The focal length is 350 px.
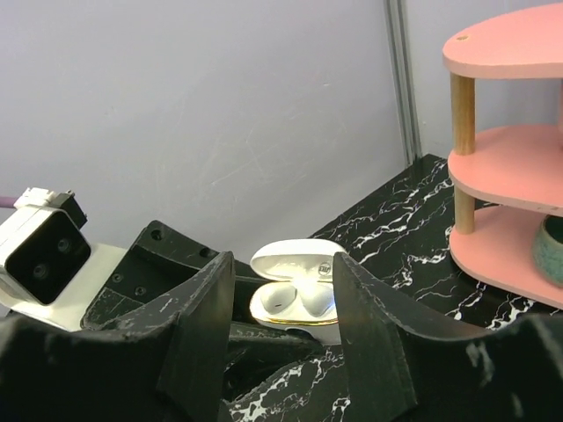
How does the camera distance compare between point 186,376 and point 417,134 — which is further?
point 417,134

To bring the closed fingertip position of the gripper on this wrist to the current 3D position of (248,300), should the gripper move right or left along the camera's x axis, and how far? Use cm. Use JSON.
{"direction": "left", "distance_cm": 1.9}

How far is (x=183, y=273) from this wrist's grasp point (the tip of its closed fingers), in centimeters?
8.5

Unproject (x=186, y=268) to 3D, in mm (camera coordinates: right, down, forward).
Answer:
(-58, 32, 204)

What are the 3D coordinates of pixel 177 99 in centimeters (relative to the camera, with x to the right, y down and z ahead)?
(-18.0, -19.2, 57.4)

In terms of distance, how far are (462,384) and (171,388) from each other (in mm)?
57

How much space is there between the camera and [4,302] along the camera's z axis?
0.609 feet

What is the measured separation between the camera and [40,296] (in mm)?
178

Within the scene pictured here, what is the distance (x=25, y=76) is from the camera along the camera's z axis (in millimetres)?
469

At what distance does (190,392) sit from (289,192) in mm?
686

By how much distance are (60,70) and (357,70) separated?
538 mm

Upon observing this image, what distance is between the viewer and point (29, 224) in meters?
0.175

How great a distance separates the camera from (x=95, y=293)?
0.196 m

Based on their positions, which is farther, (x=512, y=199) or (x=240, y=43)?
(x=240, y=43)

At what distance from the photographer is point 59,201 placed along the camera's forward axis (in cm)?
19.1

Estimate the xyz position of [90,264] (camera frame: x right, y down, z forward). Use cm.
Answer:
(-11.7, 3.0, 20.6)

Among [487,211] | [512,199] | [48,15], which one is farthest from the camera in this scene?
[487,211]

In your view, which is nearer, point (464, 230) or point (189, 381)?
point (189, 381)

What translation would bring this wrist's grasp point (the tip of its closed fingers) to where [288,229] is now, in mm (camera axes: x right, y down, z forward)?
(11, 16, 656)

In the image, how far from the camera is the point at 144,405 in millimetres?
64

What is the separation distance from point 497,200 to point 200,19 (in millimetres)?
512

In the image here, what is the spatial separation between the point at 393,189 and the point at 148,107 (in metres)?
0.557

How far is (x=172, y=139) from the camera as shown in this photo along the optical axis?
598mm

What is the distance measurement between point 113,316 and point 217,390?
0.295 ft

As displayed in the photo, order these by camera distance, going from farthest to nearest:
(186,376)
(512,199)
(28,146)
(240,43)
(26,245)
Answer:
(240,43)
(28,146)
(512,199)
(26,245)
(186,376)

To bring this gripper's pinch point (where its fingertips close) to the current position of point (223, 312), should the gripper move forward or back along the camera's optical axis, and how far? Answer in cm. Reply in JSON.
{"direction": "back", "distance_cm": 2.1}

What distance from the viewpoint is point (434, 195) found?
2.479 ft
